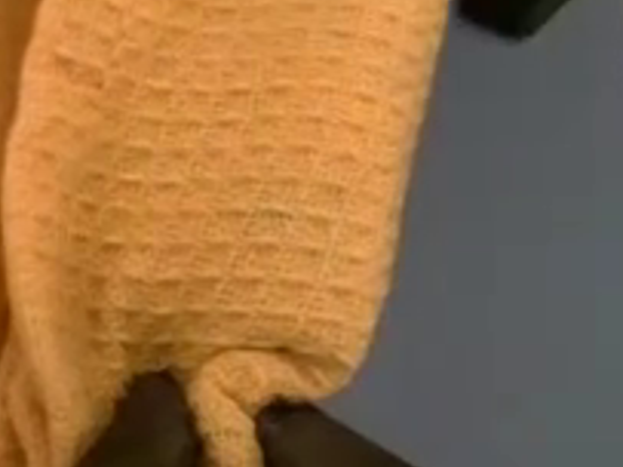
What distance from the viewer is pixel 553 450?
160mm

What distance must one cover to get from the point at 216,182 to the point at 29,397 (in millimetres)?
30

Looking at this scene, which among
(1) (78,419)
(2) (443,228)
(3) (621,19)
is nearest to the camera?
(1) (78,419)

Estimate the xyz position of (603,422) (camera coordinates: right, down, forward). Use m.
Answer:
(0.045, 0.030, 0.169)

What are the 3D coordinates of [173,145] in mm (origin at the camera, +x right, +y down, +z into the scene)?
(-15, -10, 108)

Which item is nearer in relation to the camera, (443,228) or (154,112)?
(154,112)

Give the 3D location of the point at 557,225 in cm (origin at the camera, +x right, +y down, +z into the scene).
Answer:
(4.0, -0.1, 17.7)

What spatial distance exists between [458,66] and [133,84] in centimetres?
7.5

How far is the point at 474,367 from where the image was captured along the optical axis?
0.153 m

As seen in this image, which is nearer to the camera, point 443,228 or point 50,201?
point 50,201

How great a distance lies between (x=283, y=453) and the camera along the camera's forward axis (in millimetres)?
87

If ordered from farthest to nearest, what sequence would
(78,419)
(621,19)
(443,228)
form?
(621,19) > (443,228) > (78,419)

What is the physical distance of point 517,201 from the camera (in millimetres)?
172

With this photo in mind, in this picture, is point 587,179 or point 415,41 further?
point 587,179

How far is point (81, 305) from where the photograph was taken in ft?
0.338

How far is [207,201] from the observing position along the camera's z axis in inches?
4.14

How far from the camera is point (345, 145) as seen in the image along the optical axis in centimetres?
10.7

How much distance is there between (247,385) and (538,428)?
7.4 centimetres

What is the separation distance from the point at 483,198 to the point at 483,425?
3.7 centimetres

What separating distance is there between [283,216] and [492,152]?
0.075 m

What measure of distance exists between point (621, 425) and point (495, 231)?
1.49 inches

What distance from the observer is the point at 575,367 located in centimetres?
16.9

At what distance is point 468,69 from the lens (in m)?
0.173
